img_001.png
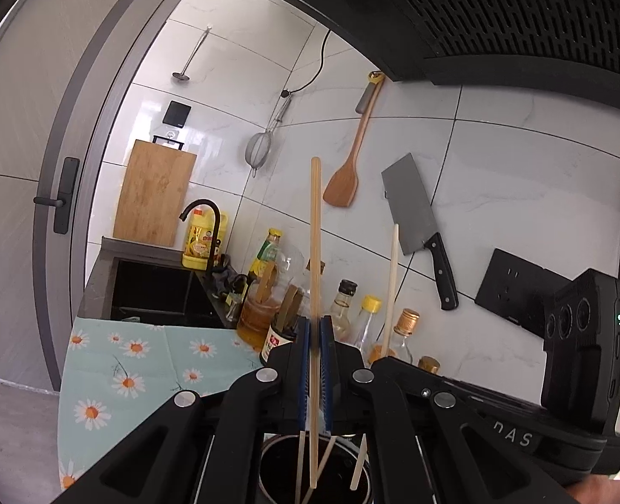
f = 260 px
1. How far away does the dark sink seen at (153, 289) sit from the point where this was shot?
861 millimeters
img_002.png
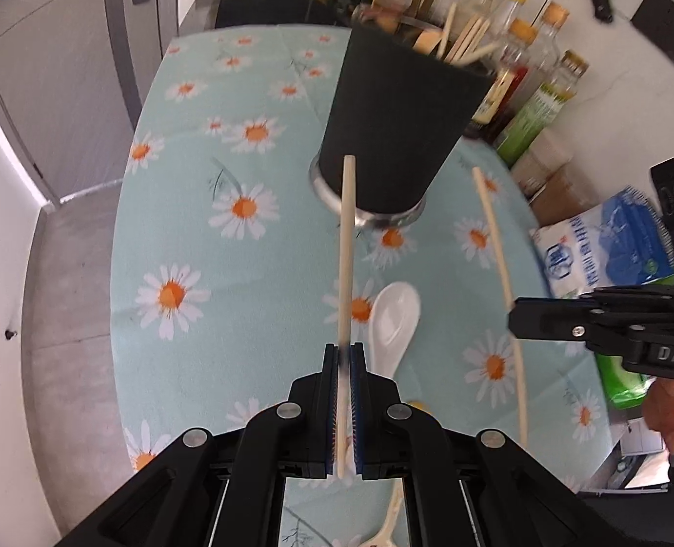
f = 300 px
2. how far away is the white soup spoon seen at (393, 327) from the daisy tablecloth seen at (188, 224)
191 millimeters
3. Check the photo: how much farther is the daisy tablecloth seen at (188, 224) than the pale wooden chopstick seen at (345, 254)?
106 millimeters
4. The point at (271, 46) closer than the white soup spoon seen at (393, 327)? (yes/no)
no
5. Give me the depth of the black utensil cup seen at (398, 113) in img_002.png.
171 millimeters
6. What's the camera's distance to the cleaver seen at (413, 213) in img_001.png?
439 millimeters
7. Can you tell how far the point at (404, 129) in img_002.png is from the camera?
181 millimeters
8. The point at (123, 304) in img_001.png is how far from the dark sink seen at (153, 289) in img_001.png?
143 millimeters
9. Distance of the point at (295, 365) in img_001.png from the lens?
85 millimeters
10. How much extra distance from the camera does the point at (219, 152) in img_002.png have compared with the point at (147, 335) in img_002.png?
87 millimeters
